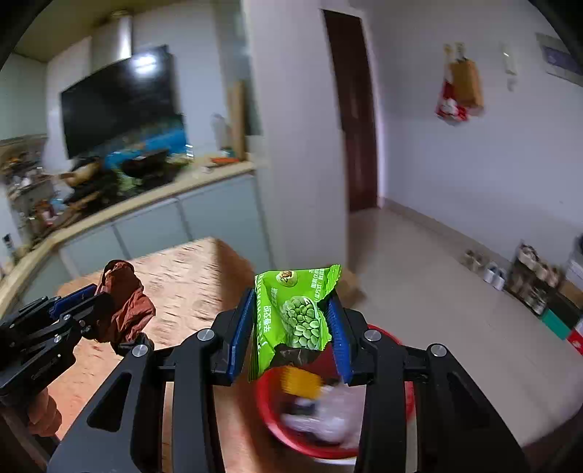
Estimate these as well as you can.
Input: the depth at the surface at (311, 397)?
Output: It's 25.4 centimeters away.
Input: What depth would a depth sensor at the camera report for the surface at (209, 284)?
Output: It's roughly 42.0 centimeters from the lens.
Input: Estimate the camera's range to the surface at (413, 240).
Output: About 159.3 centimeters.
